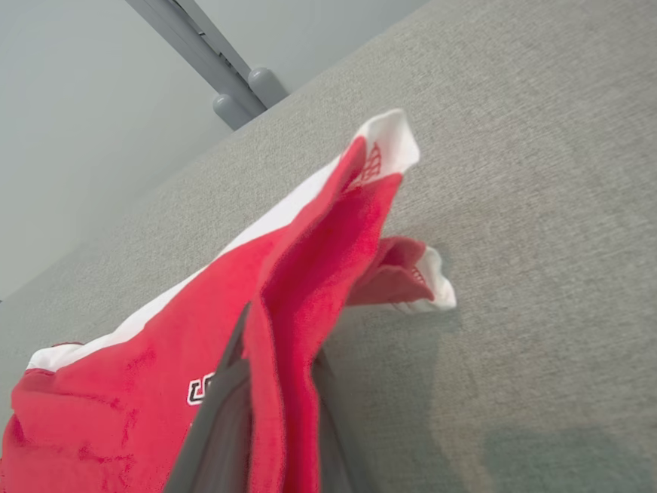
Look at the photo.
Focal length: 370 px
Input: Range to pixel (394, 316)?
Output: 0.162 metres
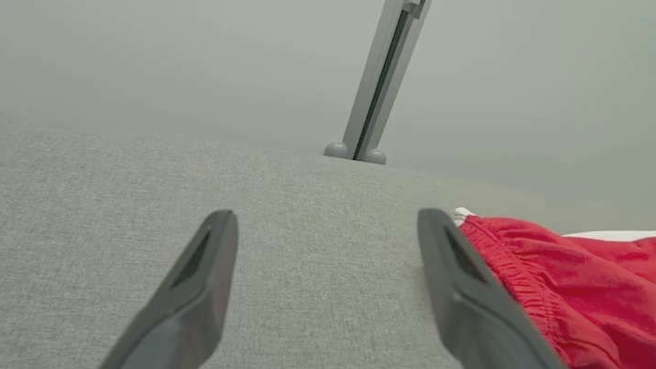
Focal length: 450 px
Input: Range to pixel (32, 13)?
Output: 0.605 metres
